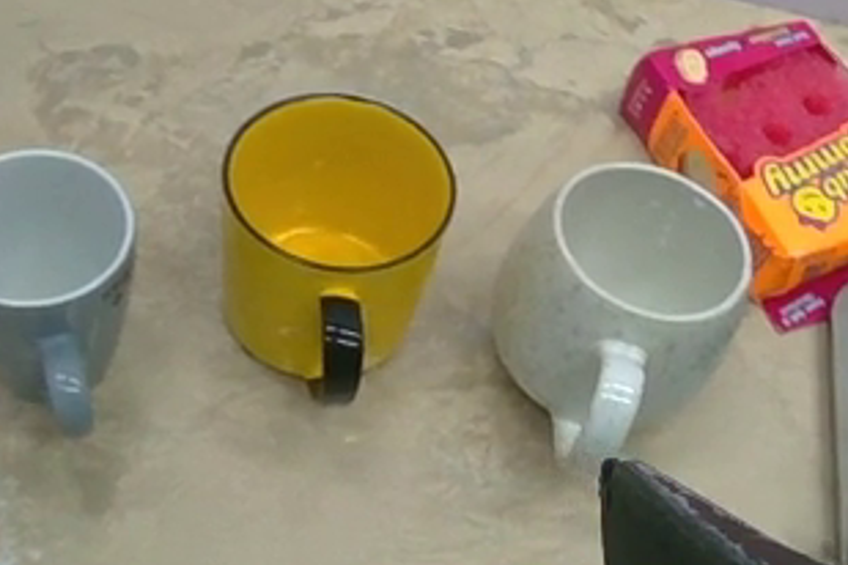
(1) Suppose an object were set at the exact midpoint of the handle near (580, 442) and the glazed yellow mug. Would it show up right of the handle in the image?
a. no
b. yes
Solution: a. no
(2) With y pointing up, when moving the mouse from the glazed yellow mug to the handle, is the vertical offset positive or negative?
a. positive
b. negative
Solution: b. negative
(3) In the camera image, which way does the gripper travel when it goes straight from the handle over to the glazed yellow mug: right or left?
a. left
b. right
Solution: a. left
